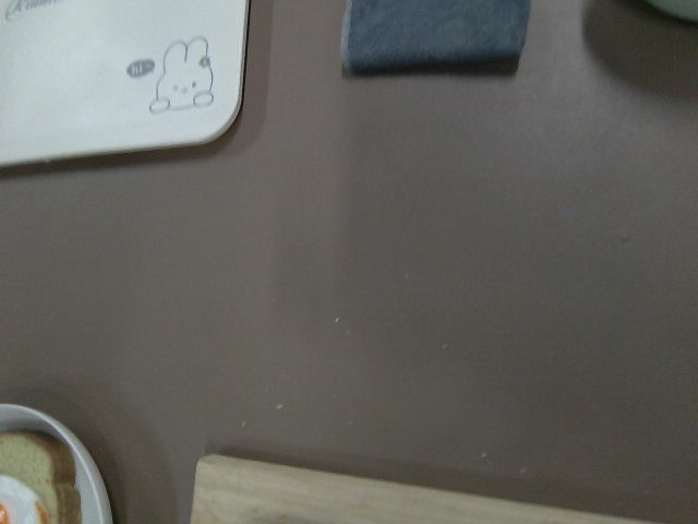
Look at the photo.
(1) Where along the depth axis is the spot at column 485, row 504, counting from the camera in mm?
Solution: 279
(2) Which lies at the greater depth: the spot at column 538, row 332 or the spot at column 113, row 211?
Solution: spot at column 113, row 211
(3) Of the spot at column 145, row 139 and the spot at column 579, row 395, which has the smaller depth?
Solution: spot at column 579, row 395
